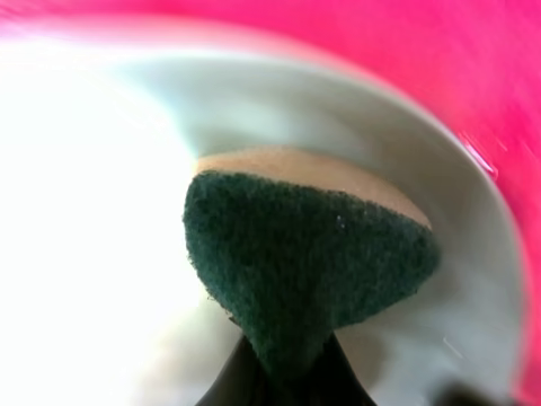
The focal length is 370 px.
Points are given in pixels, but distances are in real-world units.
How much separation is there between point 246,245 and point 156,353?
0.046 meters

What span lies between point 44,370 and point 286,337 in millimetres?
58

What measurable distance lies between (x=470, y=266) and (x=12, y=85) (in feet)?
0.422

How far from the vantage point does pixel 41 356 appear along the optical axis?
0.085 metres

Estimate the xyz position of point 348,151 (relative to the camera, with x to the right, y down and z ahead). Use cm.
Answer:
(1.9, -1.3, 8.9)

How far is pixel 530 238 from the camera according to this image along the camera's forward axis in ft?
0.394

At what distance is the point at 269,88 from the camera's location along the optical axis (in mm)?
78

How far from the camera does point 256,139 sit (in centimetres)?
8.3

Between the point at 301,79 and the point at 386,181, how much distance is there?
0.116 ft

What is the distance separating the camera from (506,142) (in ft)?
0.339

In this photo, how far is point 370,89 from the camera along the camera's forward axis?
0.281ft

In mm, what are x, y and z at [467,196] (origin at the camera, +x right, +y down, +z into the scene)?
(59, -2, 106)

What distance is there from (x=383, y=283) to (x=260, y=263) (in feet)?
0.085

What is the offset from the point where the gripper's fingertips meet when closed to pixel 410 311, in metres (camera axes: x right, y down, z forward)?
(0.041, 0.001, 0.020)

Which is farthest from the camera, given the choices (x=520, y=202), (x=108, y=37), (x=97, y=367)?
(x=520, y=202)

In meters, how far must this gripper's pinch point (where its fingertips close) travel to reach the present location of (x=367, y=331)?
0.032

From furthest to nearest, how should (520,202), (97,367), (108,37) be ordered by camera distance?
(520,202), (97,367), (108,37)

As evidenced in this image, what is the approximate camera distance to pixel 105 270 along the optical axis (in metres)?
0.082

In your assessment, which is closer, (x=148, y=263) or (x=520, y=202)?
(x=148, y=263)

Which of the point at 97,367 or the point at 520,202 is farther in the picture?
the point at 520,202

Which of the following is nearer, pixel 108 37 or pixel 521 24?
pixel 108 37

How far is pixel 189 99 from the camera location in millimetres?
75

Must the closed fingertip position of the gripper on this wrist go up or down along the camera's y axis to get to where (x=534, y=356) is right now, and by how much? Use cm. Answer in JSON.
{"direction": "down", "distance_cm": 3.0}

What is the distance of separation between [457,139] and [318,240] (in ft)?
0.187

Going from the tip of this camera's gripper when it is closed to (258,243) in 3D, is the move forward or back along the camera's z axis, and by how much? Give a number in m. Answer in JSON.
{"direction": "back", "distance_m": 0.027}

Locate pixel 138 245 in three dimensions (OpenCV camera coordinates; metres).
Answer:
(-0.029, 0.009, 0.083)

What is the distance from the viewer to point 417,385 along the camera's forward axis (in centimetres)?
12.0
